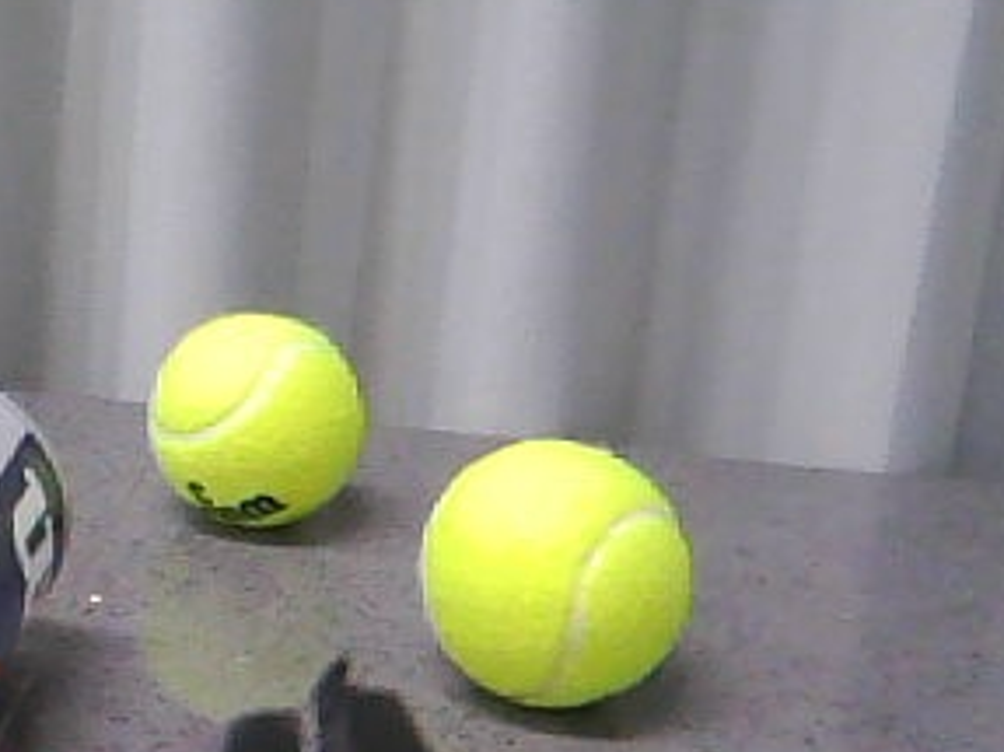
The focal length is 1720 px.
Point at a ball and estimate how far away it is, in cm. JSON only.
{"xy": [554, 557], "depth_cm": 40.5}
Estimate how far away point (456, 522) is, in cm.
42.3
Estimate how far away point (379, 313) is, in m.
0.695
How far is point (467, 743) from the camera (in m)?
0.406
